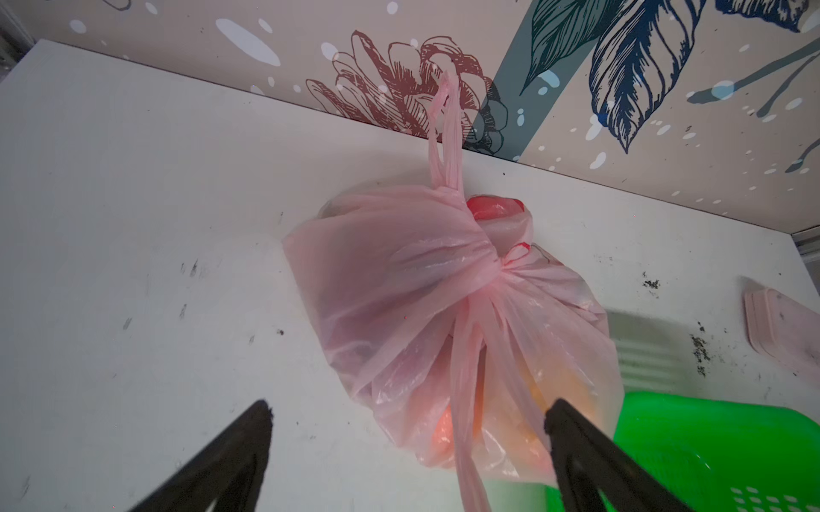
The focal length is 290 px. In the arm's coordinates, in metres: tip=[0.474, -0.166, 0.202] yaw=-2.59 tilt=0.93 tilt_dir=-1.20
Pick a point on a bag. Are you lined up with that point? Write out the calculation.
Bag: pixel (462, 331)
Going straight down, the gripper lands at: (363, 405)
Gap right in the image ~ 0.055 m
Gap up in the image ~ 0.040 m
Image right, in the arm's axes = (cos(yaw), sin(yaw)) = (cos(-2.59), sin(-2.59)) = (-0.852, -0.524)
Image up, in the arm's axes = (-sin(yaw), cos(yaw)) = (0.524, -0.852)
Move = gap right * image right + gap up * image up = 0.055 * (-0.852, -0.524) + 0.040 * (0.524, -0.852) = (-0.026, -0.063) m
New position = tip + move = (0.474, -0.166) + (-0.026, -0.063) = (0.448, -0.229) m
Distance to move = sqrt((-0.026)**2 + (-0.063)**2) = 0.068 m
Lined up (within 0.02 m)? 0.068 >= 0.02, so no
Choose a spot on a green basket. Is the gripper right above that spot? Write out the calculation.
Green basket: pixel (733, 455)
Going straight down, the gripper lands at: (363, 405)
Gap right in the image ~ 0.369 m
Gap up in the image ~ -0.047 m
Image right, in the arm's axes = (cos(yaw), sin(yaw)) = (cos(-2.59), sin(-2.59)) = (-0.852, -0.524)
Image up, in the arm's axes = (-sin(yaw), cos(yaw)) = (0.524, -0.852)
Move = gap right * image right + gap up * image up = 0.369 * (-0.852, -0.524) + (-0.047) * (0.524, -0.852) = (-0.339, -0.153) m
New position = tip + move = (0.474, -0.166) + (-0.339, -0.153) = (0.135, -0.319) m
Distance to move = sqrt((-0.339)**2 + (-0.153)**2) = 0.372 m
Lined up (within 0.02 m)? 0.372 >= 0.02, so no
